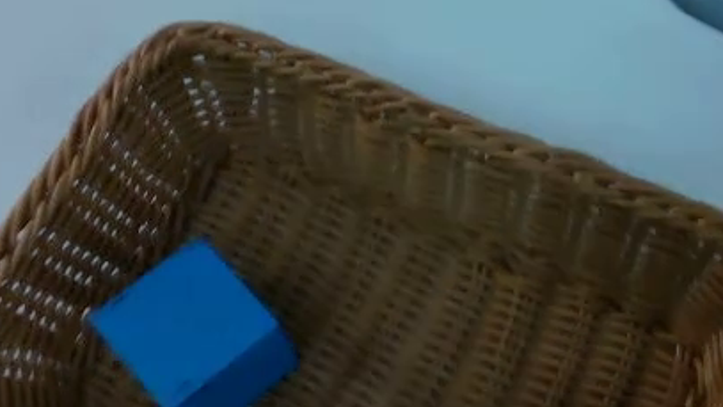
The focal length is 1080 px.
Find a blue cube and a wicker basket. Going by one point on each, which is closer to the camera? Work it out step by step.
Blue cube: pixel (187, 327), depth ~ 39.1 cm
Wicker basket: pixel (471, 279), depth ~ 44.9 cm
Comparison: 39.1 < 44.9
Closer: blue cube
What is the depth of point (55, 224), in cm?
41.5
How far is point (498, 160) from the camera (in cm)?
41.5
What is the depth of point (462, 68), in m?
0.504
